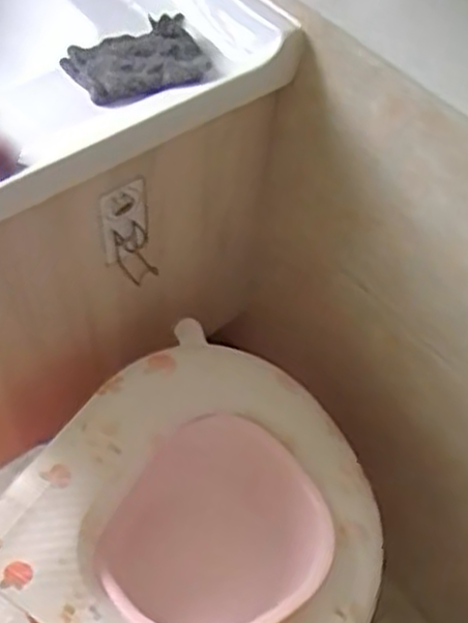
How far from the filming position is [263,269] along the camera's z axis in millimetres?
1091

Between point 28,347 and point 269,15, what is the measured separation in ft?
1.464

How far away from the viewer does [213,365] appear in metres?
0.961

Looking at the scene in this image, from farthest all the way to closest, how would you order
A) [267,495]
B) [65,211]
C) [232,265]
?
[232,265] > [267,495] > [65,211]

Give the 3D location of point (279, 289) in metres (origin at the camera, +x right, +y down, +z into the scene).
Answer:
(0.062, -0.032, 1.090)

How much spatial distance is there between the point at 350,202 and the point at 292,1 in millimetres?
229

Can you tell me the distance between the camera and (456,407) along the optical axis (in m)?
0.912

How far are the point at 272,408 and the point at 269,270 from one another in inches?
8.50

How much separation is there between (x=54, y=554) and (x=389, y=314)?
1.475ft

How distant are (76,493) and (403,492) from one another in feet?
1.659

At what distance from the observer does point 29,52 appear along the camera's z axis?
97.7 cm

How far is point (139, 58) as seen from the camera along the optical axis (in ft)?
2.726

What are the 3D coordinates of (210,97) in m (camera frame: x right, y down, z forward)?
(-0.023, -0.208, 0.757)

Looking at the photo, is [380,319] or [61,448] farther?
[380,319]

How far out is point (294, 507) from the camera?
86.9 cm

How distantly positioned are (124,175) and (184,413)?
0.923ft

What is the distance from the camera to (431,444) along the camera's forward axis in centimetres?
100.4

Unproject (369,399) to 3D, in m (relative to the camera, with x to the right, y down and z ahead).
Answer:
(0.181, 0.117, 1.077)

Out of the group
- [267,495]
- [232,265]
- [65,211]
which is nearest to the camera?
[65,211]

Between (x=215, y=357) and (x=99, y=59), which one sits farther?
(x=215, y=357)

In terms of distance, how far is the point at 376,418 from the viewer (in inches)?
42.77

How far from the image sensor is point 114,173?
0.784 m

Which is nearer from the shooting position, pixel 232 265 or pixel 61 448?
pixel 61 448
